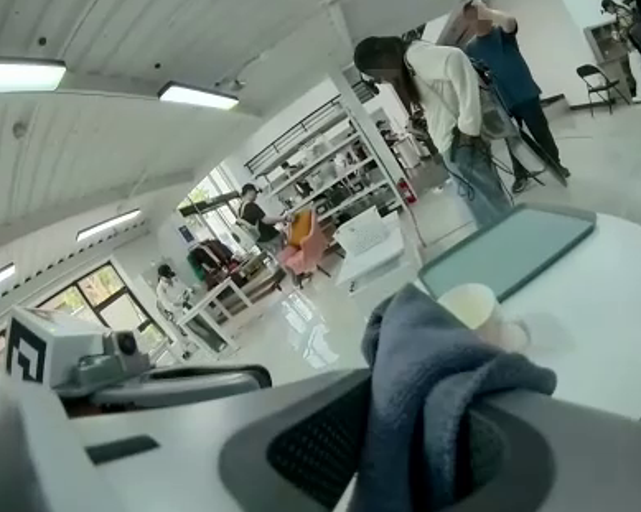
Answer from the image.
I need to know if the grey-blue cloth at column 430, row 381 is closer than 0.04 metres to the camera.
No.
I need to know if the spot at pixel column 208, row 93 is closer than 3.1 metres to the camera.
Yes.
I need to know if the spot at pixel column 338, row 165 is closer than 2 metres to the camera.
No.
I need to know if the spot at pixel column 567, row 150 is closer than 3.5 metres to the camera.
Yes.
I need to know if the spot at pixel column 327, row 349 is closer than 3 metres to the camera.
Yes.
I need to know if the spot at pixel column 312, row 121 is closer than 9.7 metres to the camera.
Yes.
